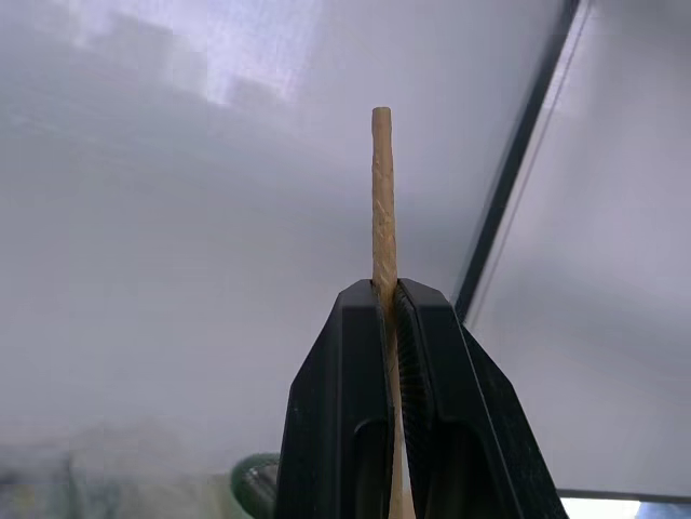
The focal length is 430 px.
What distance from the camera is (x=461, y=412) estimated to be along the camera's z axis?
0.061 m

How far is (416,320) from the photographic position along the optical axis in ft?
0.248

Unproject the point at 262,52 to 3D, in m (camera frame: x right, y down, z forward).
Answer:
(-0.099, -0.250, 0.509)

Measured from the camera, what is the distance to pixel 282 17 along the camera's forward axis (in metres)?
0.504

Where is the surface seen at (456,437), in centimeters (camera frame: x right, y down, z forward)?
(1.6, 2.5, 6.1)

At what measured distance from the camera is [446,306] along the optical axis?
7.9cm

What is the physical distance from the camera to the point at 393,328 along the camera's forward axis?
9.0cm

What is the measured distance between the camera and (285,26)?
50.8cm

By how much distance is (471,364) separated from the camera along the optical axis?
0.221 feet

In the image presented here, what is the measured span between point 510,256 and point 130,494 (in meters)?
0.670

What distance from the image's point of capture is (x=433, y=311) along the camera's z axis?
77 millimetres

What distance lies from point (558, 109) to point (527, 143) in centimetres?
7.8

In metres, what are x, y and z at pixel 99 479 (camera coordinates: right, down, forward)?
(-0.251, 0.225, 0.430)

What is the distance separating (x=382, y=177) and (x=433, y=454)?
6.3 cm

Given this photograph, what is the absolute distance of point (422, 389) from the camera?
6.6 centimetres

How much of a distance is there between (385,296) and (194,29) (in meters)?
0.501

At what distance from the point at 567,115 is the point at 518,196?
0.156m
